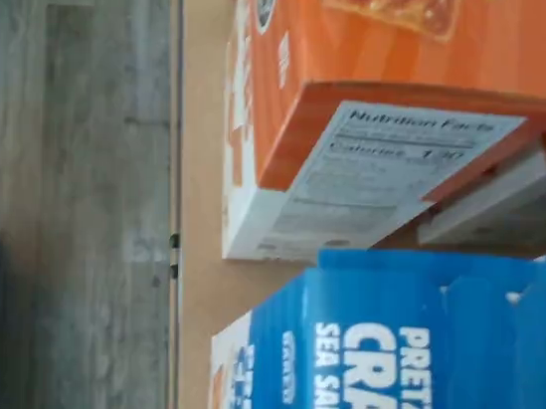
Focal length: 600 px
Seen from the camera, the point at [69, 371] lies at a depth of 97.4 cm.
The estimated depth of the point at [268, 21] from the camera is 19.4 cm.
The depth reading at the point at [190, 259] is 33.6 cm.
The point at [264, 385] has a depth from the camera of 16.2 cm.
